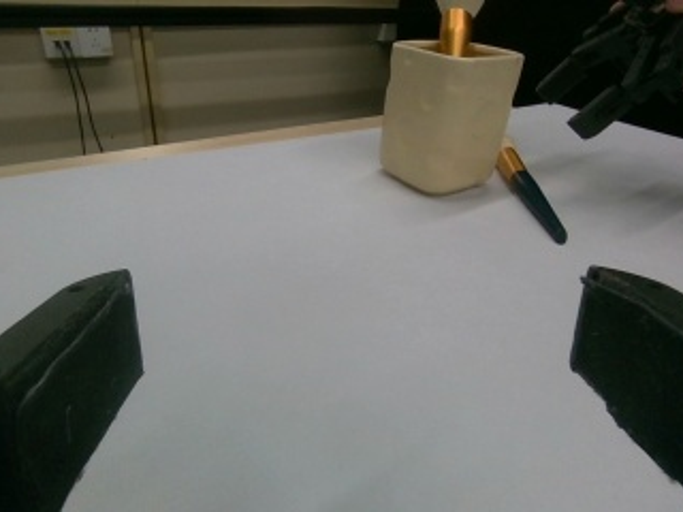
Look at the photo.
How far back from the lens is the spot at pixel (265, 472)?
=> 17.0 centimeters
Who's closer to the camera, the spot at pixel (37, 280) or the cup near (449, 101)?
=> the spot at pixel (37, 280)
For this image, is the spot at pixel (378, 105) less than 400 centimeters away from the camera?
=> yes
Camera-to-spot at pixel (652, 35) range?
=> 36.8 centimeters
How distant is the cup near (449, 101) from the spot at pixel (378, 105)?
=> 174.5 centimeters
